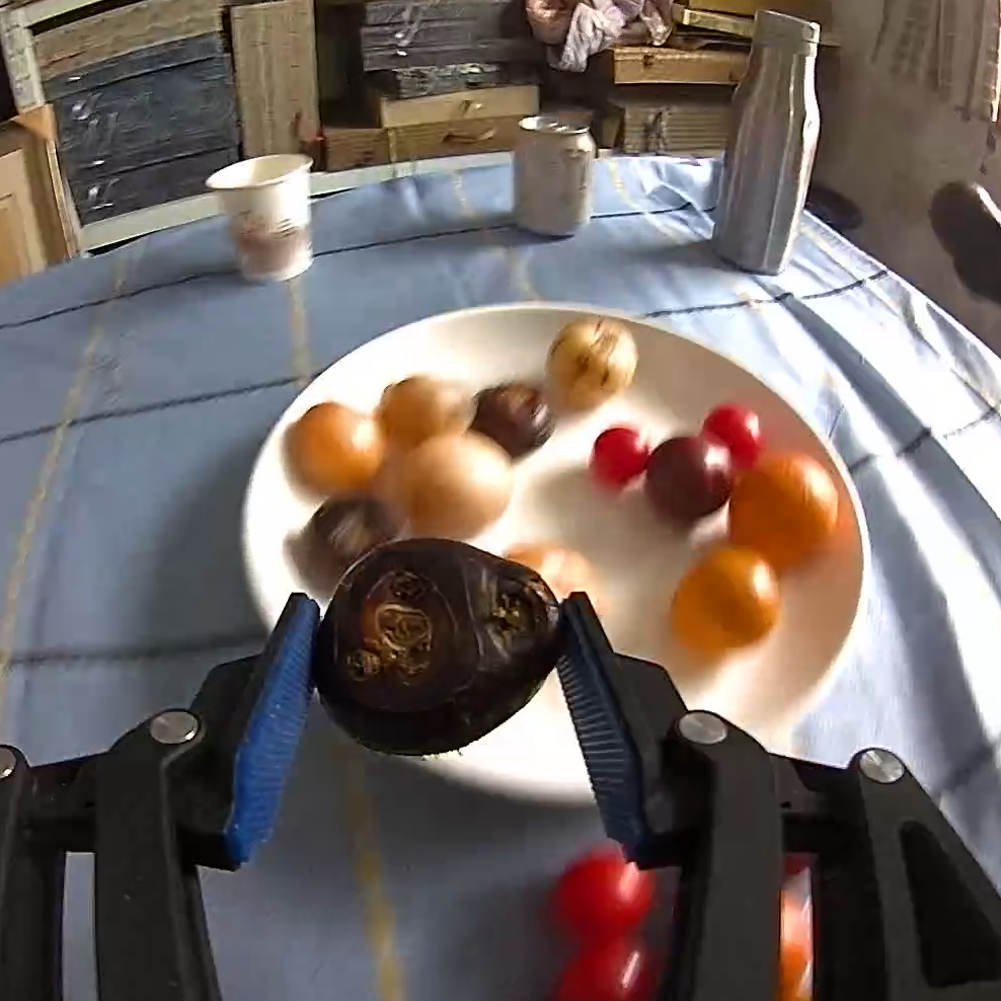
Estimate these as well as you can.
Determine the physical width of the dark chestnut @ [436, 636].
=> 1.6 inches
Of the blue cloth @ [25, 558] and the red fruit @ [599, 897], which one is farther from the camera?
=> I'd go with the blue cloth.
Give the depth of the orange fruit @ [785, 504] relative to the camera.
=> Looks like 8.2 inches.
